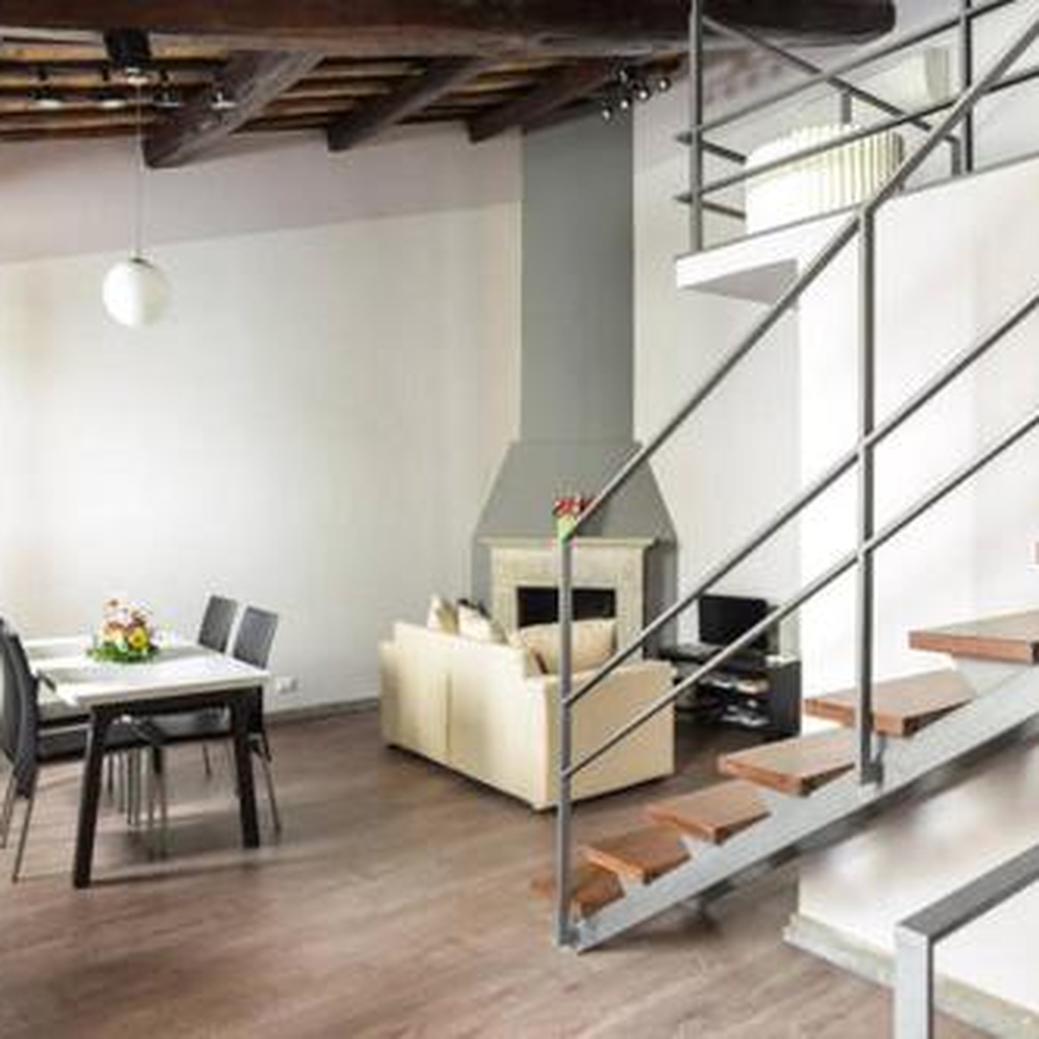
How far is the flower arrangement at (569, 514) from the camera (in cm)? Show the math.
Edges: (580, 494), (559, 539)
Real size ≈ 33.5 cm
Apparent size = √((580 - 559)² + (539 - 494)²) = 50 px
Focal length ≈ 1060 px
Distance from the camera = focal length × real size / apparent size = 1060 × 33.5 / 50 = 710.2 cm
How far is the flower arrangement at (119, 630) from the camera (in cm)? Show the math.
Edges: (89, 650), (158, 650)
Real size ≈ 29.3 cm
Apparent size = 158 - 89 = 69 px
Distance from the camera = focal length × real size / apparent size = 1060 × 29.3 / 69 = 450.1 cm
